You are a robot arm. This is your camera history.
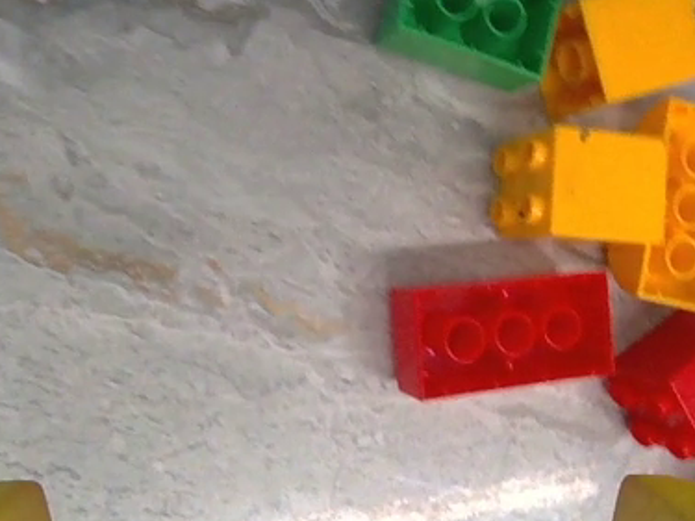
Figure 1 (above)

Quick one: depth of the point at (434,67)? I'd estimate 0.232 m.
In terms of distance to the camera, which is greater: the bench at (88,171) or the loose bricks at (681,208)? I think the loose bricks.
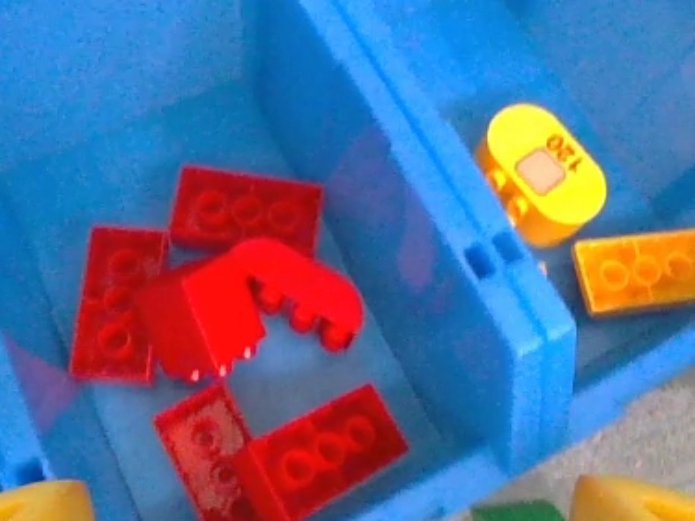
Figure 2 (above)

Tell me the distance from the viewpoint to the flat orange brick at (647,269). Depth: 0.335 m.
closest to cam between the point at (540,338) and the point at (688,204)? The point at (540,338) is nearer.
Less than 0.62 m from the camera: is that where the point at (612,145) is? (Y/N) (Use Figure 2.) Y
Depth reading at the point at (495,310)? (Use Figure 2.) 0.223 m.
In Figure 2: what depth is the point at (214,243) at Estimated at 0.316 m.
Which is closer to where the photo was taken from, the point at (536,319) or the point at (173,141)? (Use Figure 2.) I'd say the point at (536,319).
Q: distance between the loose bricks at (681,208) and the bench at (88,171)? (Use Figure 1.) About 0.185 m apart.
